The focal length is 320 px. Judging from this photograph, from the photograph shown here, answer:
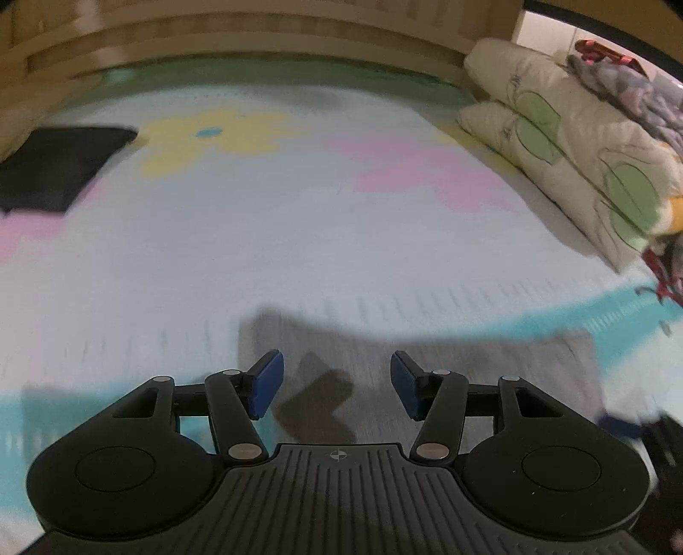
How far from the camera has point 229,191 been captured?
1.124 feet

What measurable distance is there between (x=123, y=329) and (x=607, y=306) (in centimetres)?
56.2

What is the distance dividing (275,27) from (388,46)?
392 millimetres

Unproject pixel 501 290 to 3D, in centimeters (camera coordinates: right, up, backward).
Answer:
(17.7, -0.1, -30.6)

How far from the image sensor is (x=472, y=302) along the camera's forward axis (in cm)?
28.4

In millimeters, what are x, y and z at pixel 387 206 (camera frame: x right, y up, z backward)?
(63, 98, -371)

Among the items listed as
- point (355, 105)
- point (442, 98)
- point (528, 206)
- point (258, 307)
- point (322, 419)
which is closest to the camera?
point (322, 419)

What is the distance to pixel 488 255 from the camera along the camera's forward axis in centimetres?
34.2

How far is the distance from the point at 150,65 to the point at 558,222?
3.961 feet

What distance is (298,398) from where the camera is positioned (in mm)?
198

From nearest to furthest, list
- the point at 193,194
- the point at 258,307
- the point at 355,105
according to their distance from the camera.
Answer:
the point at 258,307 → the point at 193,194 → the point at 355,105

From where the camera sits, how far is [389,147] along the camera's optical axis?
50.3cm

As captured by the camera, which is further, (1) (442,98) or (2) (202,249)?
(1) (442,98)

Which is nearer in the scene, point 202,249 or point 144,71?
point 202,249

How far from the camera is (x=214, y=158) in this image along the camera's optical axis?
1.287 feet

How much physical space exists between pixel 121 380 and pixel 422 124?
2.388 feet

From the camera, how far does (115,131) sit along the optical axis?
0.38 m

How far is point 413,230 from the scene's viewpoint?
34.7 cm

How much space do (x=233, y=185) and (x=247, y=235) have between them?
0.322 feet

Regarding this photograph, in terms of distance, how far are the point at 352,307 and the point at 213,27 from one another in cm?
104.4

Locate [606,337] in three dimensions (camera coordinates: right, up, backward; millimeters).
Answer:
(335, -60, -283)

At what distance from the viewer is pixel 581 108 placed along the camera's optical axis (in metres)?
0.36

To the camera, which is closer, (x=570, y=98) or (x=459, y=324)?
(x=459, y=324)
